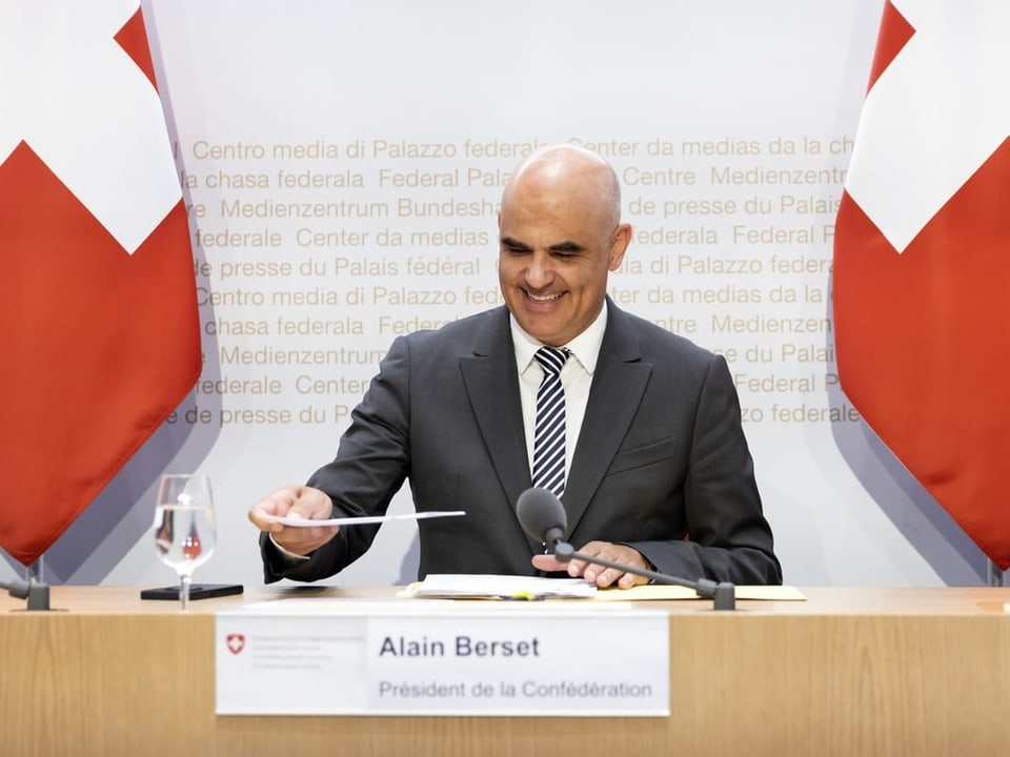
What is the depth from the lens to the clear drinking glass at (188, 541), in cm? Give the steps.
Opposite edges: (184, 473), (184, 607)
Physical span across the line of sight ≈ 13.6 cm
Span in pixels = 607 − 473 = 134 px
Focal length ≈ 3780 px
Distance from the camera = focal length × physical span / span in pixels = 3780 × 13.6 / 134 = 383.6 cm
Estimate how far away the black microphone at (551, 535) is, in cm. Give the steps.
Opposite edges: (518, 499), (734, 610)
Physical span across the line of sight ≈ 24.7 cm
Span in pixels = √((734 − 518)² + (610 − 499)²) = 243 px
Distance from the camera = focal length × physical span / span in pixels = 3780 × 24.7 / 243 = 384.2 cm
